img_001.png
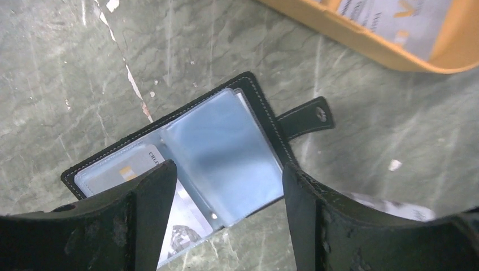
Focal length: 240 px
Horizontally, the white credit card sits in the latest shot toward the right.
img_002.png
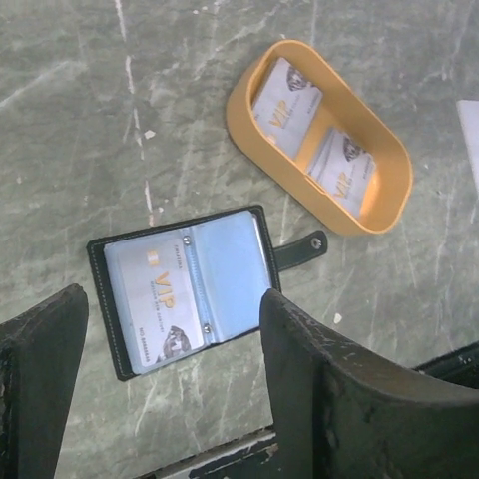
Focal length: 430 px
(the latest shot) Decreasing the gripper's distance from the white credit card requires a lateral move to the left.
